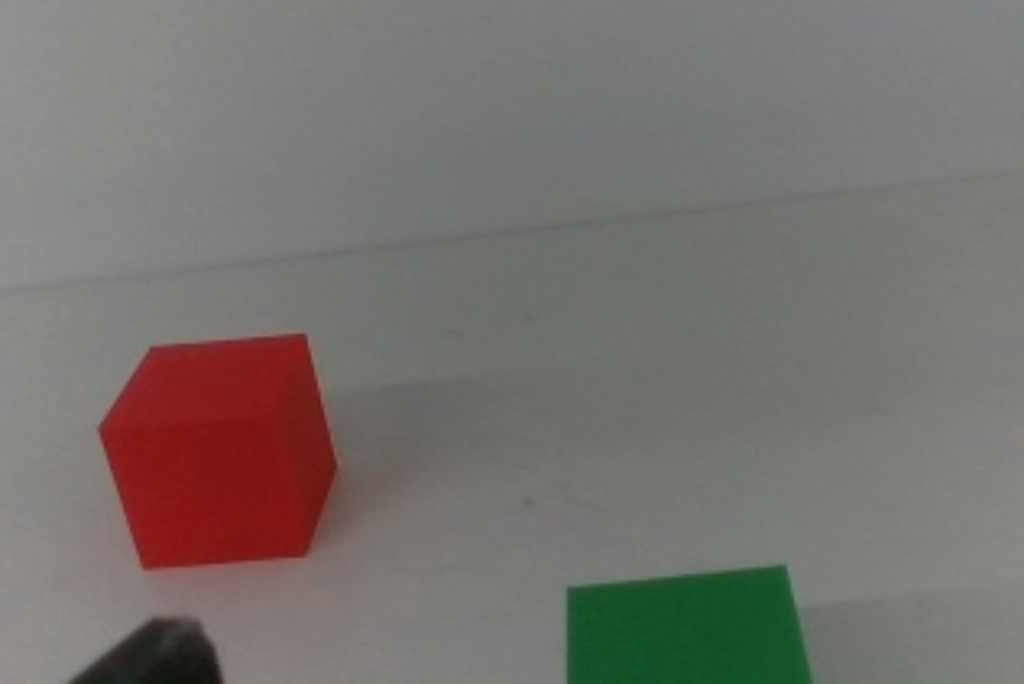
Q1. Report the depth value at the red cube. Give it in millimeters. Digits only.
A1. 414

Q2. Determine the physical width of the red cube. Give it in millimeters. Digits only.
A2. 68

